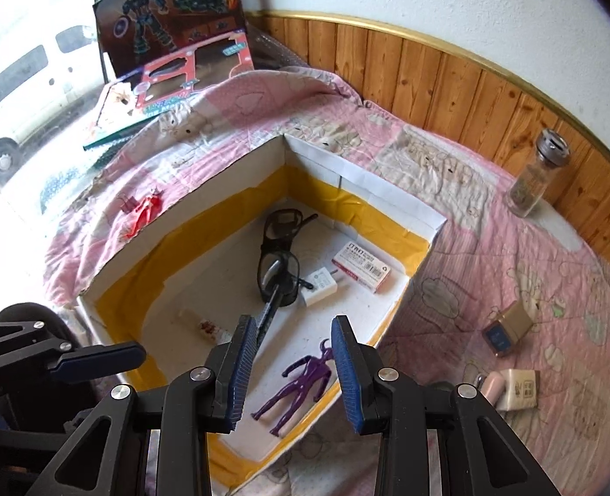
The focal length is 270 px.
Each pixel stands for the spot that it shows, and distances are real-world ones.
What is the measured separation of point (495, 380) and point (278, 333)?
26.5cm

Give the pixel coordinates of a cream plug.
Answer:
(517, 390)

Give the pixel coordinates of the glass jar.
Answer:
(537, 180)

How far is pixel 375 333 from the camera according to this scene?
11.57 inches

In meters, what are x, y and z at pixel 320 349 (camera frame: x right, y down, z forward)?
(0.018, 0.110, 0.278)

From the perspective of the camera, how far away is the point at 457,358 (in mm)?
276

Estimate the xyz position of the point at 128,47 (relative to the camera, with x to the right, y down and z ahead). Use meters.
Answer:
(-0.530, -0.623, 0.517)

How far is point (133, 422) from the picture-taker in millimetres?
52

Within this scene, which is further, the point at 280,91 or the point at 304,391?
the point at 280,91

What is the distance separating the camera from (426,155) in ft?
1.658

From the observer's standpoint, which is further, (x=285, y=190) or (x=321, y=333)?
(x=285, y=190)

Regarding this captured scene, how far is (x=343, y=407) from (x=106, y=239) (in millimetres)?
449

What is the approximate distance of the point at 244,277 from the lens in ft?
1.116

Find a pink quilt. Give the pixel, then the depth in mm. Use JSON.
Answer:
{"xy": [491, 243], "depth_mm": 377}

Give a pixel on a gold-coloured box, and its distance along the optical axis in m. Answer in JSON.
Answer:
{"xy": [508, 329], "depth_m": 0.250}

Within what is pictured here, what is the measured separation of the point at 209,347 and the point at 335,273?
0.598 feet

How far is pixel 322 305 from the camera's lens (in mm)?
320

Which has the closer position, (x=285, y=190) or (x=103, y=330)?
(x=103, y=330)

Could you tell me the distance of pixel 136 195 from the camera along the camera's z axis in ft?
1.429

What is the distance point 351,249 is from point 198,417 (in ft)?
1.007

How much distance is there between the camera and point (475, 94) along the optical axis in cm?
40.9
